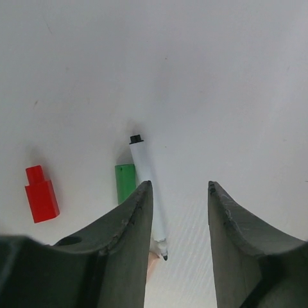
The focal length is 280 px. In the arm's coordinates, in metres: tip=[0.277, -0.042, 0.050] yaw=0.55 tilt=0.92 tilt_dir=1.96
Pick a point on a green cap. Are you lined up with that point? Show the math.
Green cap: at (125, 182)
Where the gripper would land, going straight down: (168, 182)
Error right in the picture ≈ -0.029 m
Error up in the picture ≈ 0.002 m
Picture right, in the arm's axes = (cos(yaw), sin(yaw)) = (cos(0.55), sin(0.55)) = (0.853, 0.523)
Picture up, in the arm's axes = (-sin(yaw), cos(yaw)) = (-0.523, 0.853)
Move = error right × picture right + error up × picture up = -0.029 × (0.853, 0.523) + 0.002 × (-0.523, 0.853) = (-0.026, -0.013) m
Goal = tip + move = (0.277, -0.042) + (-0.026, -0.013) = (0.251, -0.055) m
Distance to move = √((-0.026)² + (-0.013)²) = 0.029 m
Lined up (within 0.02 m)? 0.029 ≥ 0.02, so no
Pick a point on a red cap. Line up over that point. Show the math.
Red cap: at (40, 196)
Where the gripper would land, going straight down: (168, 182)
Error right in the picture ≈ -0.079 m
Error up in the picture ≈ -0.005 m
Picture right, in the arm's axes = (cos(yaw), sin(yaw)) = (cos(0.55), sin(0.55)) = (0.853, 0.523)
Picture up, in the arm's axes = (-sin(yaw), cos(yaw)) = (-0.523, 0.853)
Move = error right × picture right + error up × picture up = -0.079 × (0.853, 0.523) + (-0.005) × (-0.523, 0.853) = (-0.065, -0.046) m
Goal = tip + move = (0.277, -0.042) + (-0.065, -0.046) = (0.212, -0.088) m
Distance to move = √((-0.065)² + (-0.046)²) = 0.080 m
Lined up before the move (within 0.02 m)? 0.080 ≥ 0.02, so no
